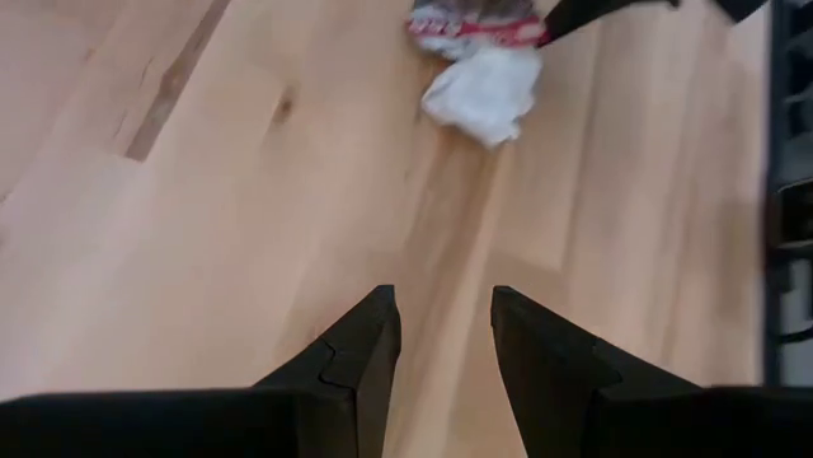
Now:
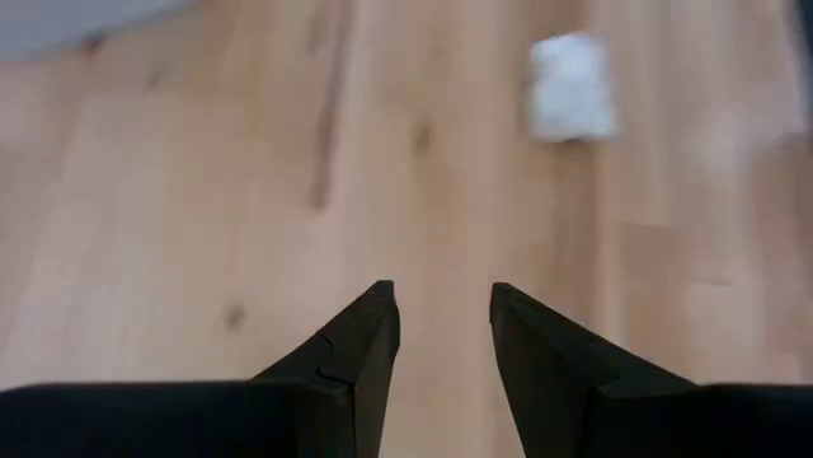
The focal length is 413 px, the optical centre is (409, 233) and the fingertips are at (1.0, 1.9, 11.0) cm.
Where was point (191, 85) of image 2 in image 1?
out of view
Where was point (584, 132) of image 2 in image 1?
[487, 138]
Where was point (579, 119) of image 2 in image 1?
[487, 128]
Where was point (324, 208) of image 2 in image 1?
[141, 158]
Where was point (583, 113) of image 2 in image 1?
[494, 124]
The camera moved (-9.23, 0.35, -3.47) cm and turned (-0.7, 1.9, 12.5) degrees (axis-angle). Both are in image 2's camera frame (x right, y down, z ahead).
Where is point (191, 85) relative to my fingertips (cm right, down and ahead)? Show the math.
Same point in image 1: out of view, so can't triangulate
Depth by eye ≈ 22.5 cm
Right of the camera = (x − centre x) × depth ÷ focal length = (191 − 409) × 22.5 ÷ 413 = -11.9 cm
Down from the camera = (y − centre y) × depth ÷ focal length = (85 − 233) × 22.5 ÷ 413 = -8.1 cm
Offset = (right, down, depth) − fingertips = (-11.9, -8.1, 22.5) − (1.0, 1.9, 11.0) = (-12.9, -10.0, 11.5) cm
Is that point where the fingertips would close? no
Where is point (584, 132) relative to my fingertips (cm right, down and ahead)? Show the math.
Same point in image 1: (487, 138)
Lens distortion: small
Corrected for the turn = (487, 138) rotated by (0.7, -1.9, -12.5) degrees = (450, 120)
Disparity in x = 450 − 584 = -134 px
Pixels from centre = 450 − 409 = 41 px
Depth = (focal length × move right − pixels from centre × move ahead) ÷ disparity = (413 × (-9.23) − 41 × (-3.47)) ÷ (-134) = (-3811.99 − (-142.27)) ÷ (-134) = -3669.72 ÷ (-134) = 27.4 cm
Right of the camera = (x − centre x) × depth ÷ focal length = (584 − 409) × 27.4 ÷ 413 = 11.6 cm
Down from the camera = (y − centre y) × depth ÷ focal length = (132 − 233) × 27.4 ÷ 413 = -6.7 cm
Offset = (right, down, depth) − fingertips = (11.6, -6.7, 27.4) − (1.0, 1.9, 11.0) = (10.6, -8.6, 16.4) cm
Is that point where the fingertips would close? no
